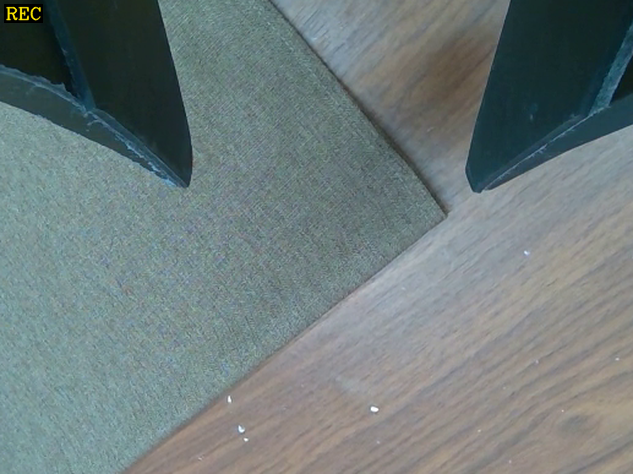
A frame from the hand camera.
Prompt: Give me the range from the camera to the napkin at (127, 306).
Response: 283 millimeters.

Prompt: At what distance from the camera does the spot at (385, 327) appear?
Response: That's 241 millimeters.

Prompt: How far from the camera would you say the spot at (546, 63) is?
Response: Approximately 103 millimeters.

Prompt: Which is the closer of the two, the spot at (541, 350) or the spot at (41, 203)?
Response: The spot at (541, 350), by the look of it.

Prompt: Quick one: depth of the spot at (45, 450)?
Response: Estimated at 326 millimeters.

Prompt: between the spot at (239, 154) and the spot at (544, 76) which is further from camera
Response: The spot at (239, 154) sits farther back.

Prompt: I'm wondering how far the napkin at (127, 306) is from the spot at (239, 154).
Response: Somewhere around 118 millimeters.

